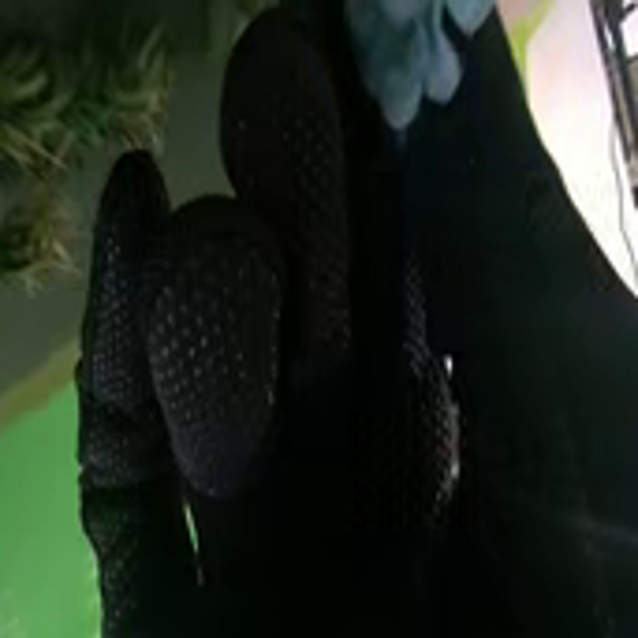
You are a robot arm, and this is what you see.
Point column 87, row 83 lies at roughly 0.10 meters from the camera.
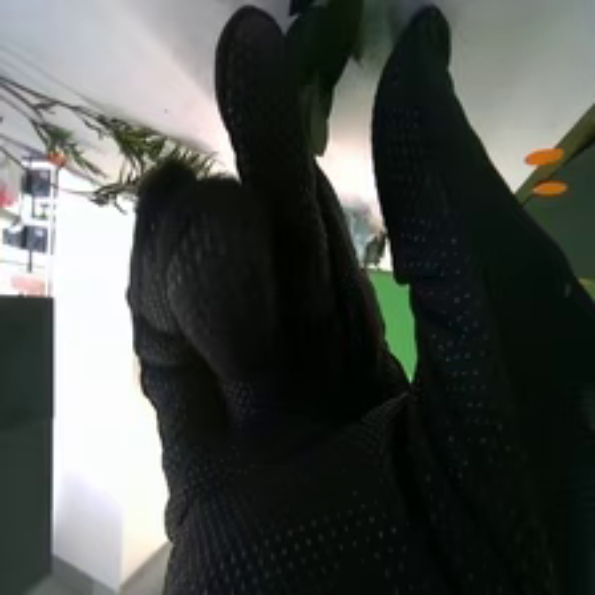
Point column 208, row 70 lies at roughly 0.11 meters from the camera.
